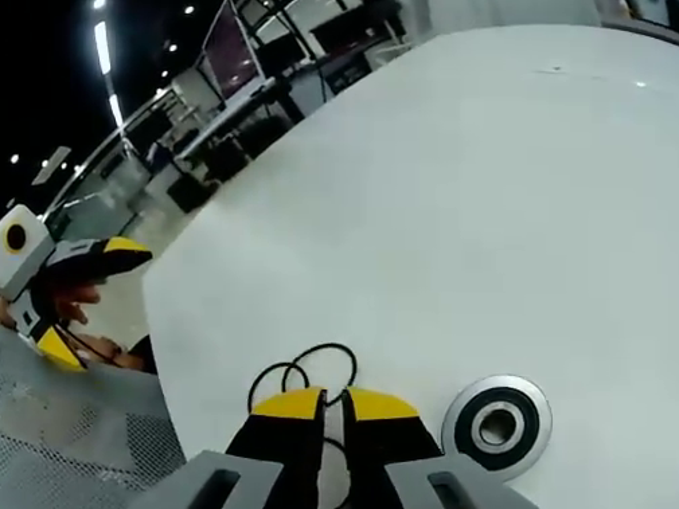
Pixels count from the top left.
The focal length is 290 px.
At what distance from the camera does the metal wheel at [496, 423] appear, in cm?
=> 8 centimetres
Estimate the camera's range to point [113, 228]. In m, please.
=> 3.86 metres
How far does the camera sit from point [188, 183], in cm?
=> 324 centimetres
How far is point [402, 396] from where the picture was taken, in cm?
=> 12 centimetres
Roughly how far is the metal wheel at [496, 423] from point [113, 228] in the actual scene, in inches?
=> 219 inches
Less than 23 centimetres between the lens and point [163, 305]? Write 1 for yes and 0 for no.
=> 0
